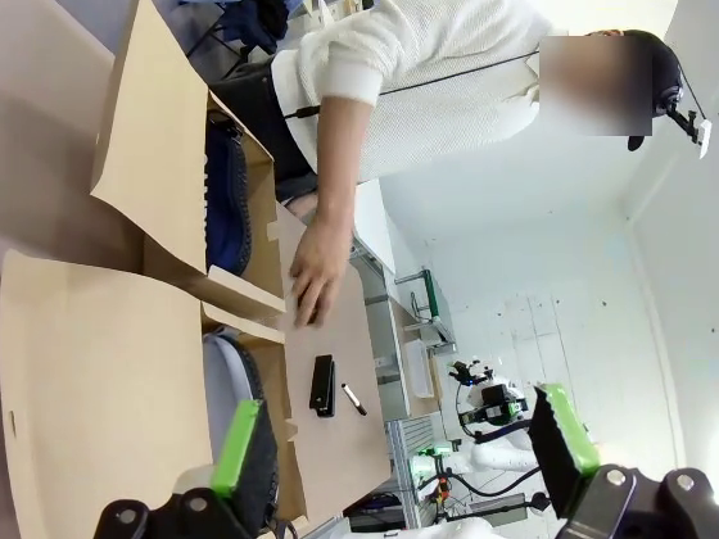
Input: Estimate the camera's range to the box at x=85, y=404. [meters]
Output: From the lens, the box at x=85, y=404 is about 0.264 m away.
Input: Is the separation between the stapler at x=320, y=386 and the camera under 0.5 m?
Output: No
